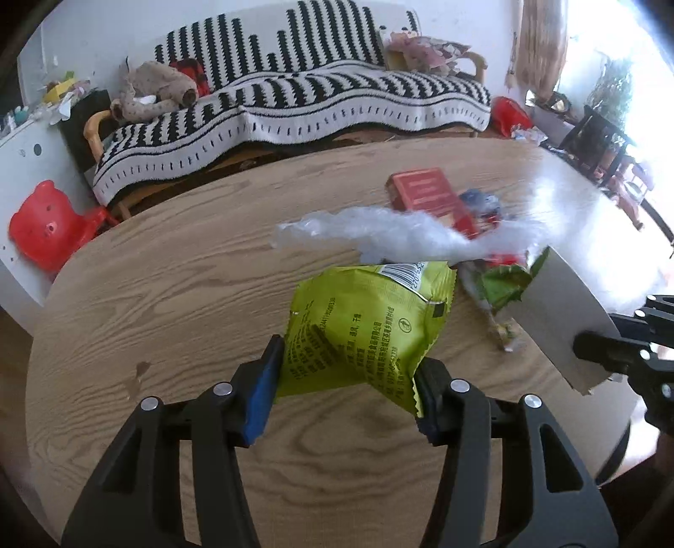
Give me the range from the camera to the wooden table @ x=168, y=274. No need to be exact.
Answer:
24 centimeters
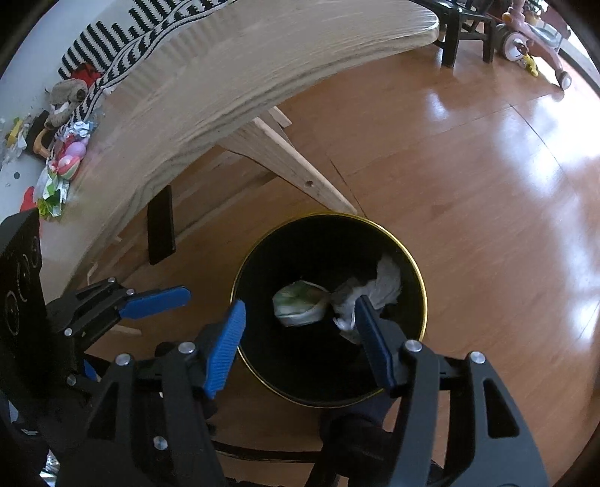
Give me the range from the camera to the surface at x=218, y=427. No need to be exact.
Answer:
50 centimeters
